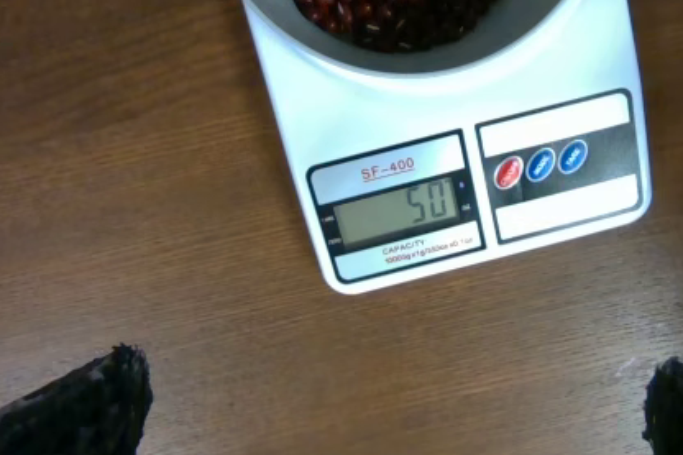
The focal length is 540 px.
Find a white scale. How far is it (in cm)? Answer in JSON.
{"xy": [470, 174], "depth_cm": 23.0}
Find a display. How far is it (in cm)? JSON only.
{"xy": [419, 206], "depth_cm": 23.2}
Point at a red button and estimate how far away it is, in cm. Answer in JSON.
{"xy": [511, 170], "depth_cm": 23.1}
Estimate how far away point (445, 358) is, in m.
0.264
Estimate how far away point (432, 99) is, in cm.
22.0
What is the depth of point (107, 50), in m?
0.233
